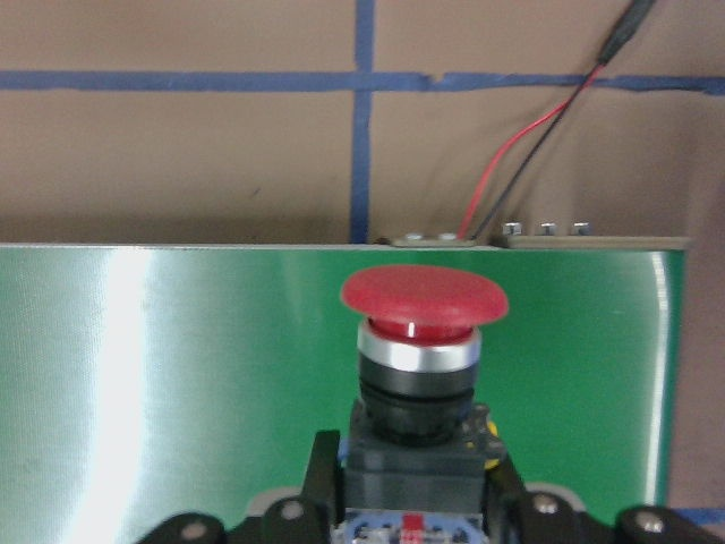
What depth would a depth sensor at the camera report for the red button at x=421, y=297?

~13.2 cm.

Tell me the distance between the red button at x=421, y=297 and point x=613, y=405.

~13.7 cm.

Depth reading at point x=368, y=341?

~13.6 cm.

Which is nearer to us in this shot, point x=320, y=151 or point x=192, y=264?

Point x=192, y=264.

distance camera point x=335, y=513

~13.1 cm.

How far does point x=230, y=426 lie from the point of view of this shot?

~22.2 cm.

